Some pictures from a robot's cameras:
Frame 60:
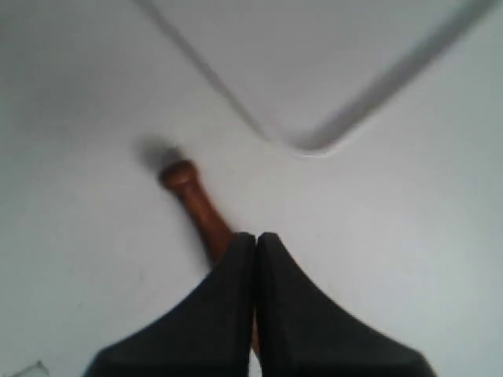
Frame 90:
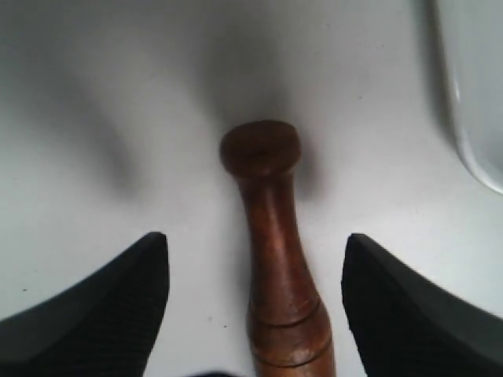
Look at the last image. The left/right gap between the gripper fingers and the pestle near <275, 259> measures 0.6 centimetres to the right.
